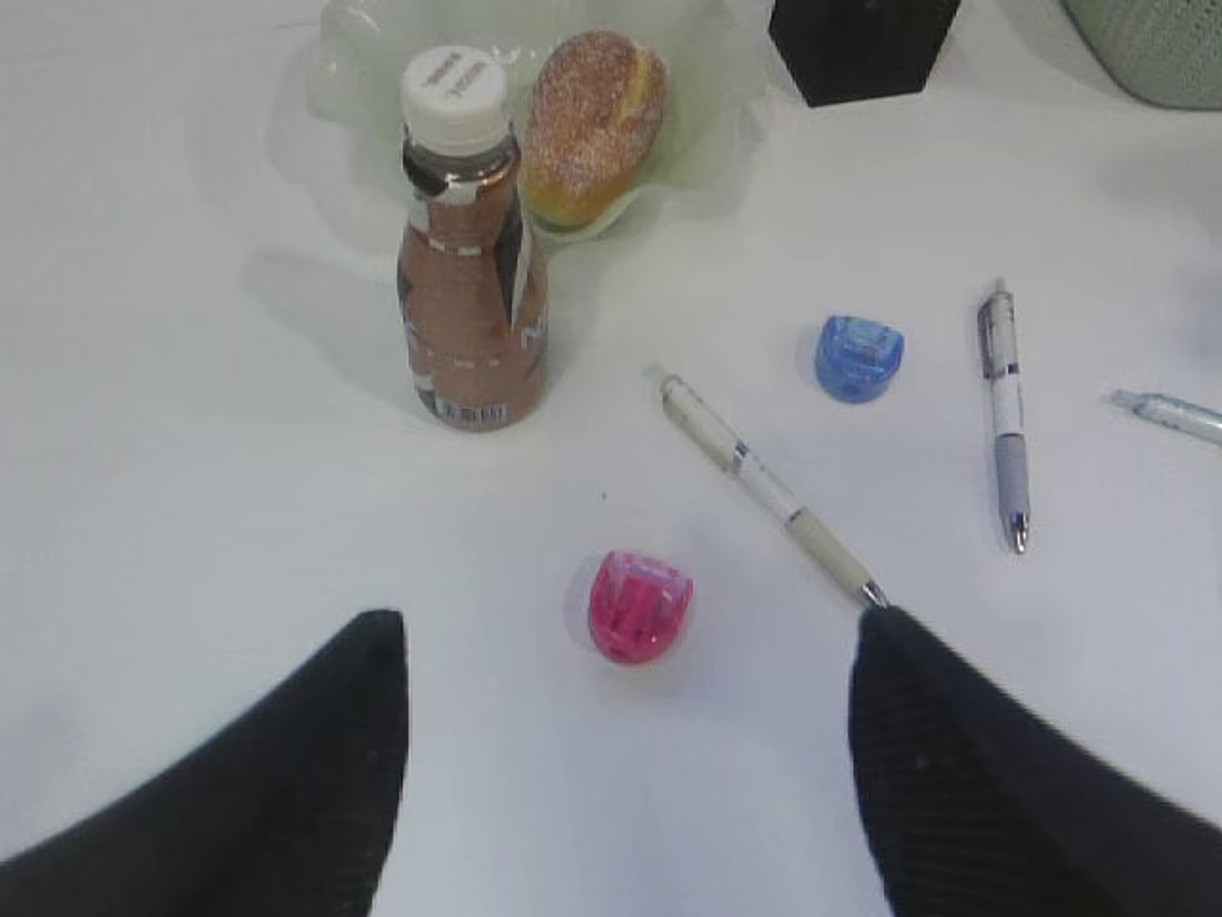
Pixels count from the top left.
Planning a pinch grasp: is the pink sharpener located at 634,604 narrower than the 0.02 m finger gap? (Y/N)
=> N
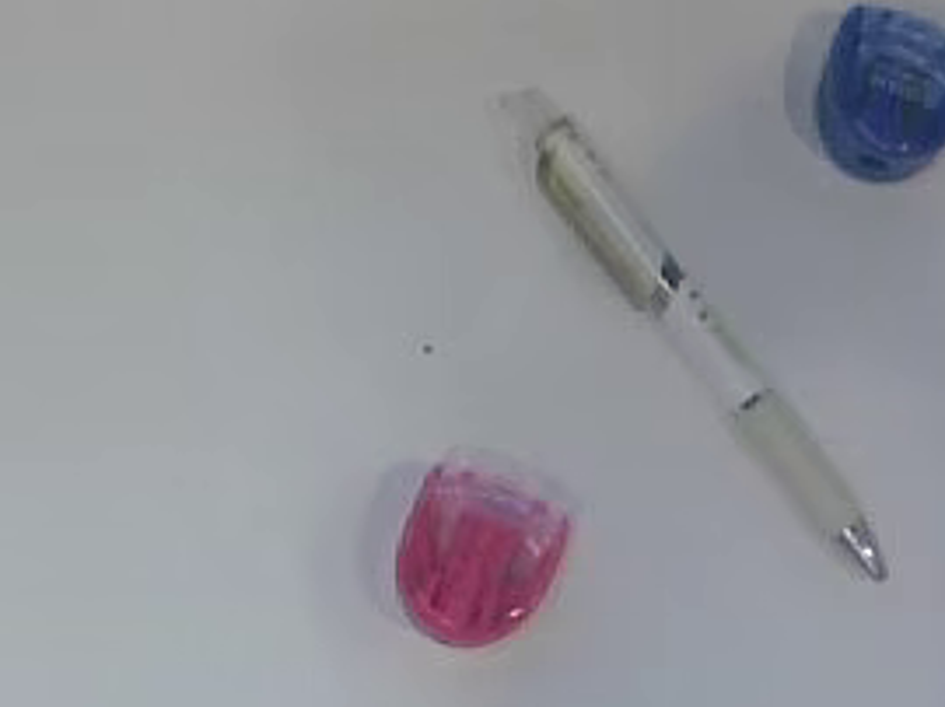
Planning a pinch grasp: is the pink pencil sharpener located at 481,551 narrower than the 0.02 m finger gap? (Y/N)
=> N
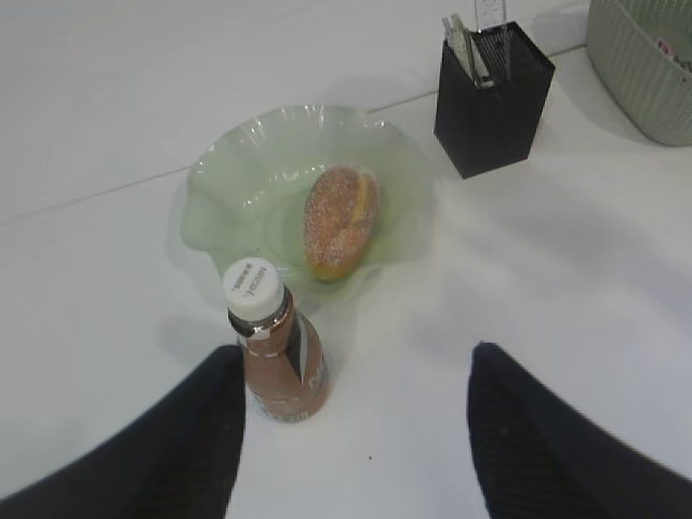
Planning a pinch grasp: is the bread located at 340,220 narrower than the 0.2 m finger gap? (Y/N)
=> Y
